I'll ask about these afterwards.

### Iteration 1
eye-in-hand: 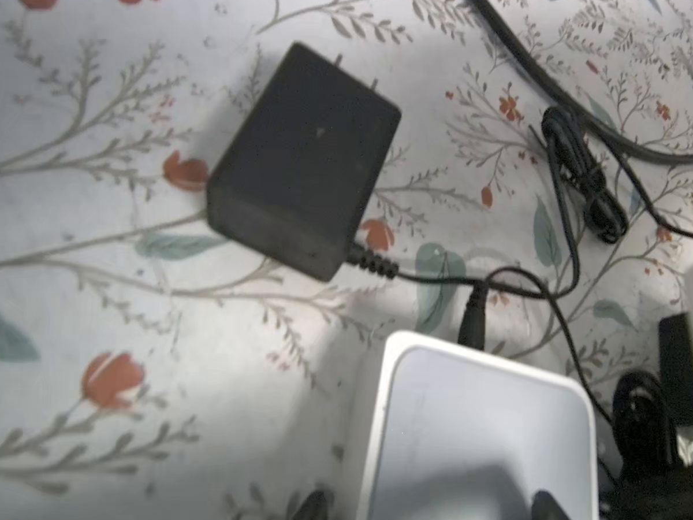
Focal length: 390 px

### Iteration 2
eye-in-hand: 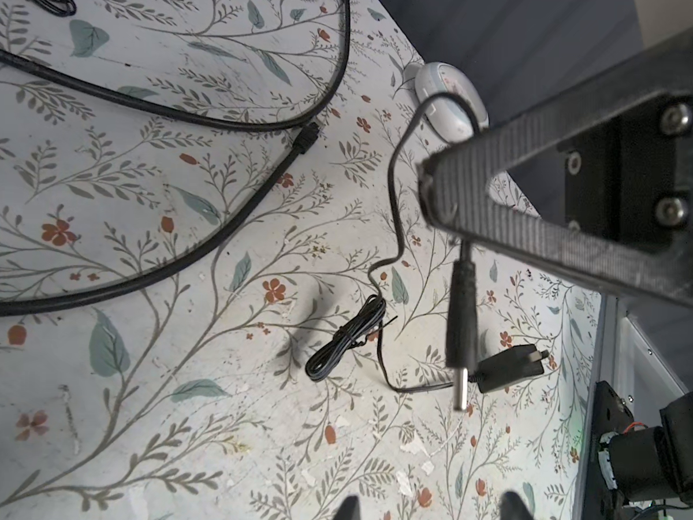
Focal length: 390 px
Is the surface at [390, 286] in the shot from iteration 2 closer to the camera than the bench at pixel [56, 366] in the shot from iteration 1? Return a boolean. false
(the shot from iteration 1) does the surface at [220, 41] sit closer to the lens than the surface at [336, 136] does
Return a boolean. false
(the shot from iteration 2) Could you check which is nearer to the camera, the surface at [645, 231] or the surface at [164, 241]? surface at [645, 231]
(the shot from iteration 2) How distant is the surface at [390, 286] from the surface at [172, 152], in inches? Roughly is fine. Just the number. 7
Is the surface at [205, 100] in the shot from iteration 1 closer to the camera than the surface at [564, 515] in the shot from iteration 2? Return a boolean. true
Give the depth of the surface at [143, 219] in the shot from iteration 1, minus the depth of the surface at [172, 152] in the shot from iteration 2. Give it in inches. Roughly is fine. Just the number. -7
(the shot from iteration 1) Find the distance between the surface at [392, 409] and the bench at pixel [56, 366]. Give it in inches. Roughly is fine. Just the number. 3
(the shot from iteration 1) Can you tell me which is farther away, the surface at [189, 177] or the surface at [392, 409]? surface at [189, 177]
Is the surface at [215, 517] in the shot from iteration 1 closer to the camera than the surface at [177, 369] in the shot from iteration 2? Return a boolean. true
